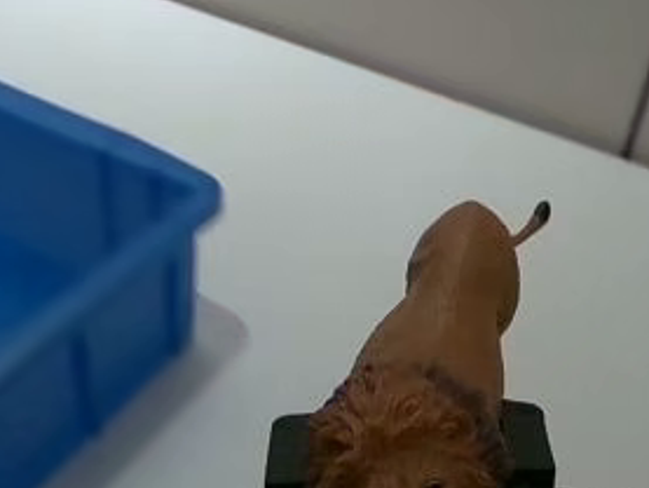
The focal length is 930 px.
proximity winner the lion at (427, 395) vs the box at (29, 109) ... The lion.
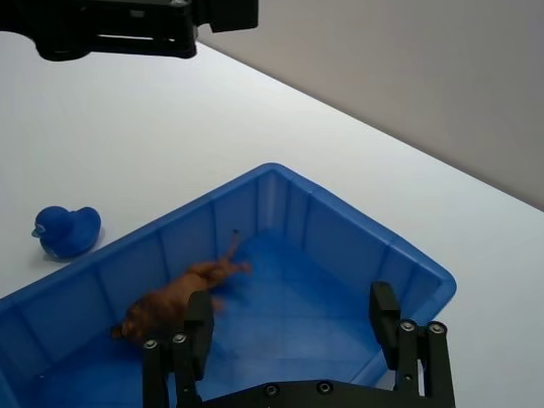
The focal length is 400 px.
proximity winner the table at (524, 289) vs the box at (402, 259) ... The box.
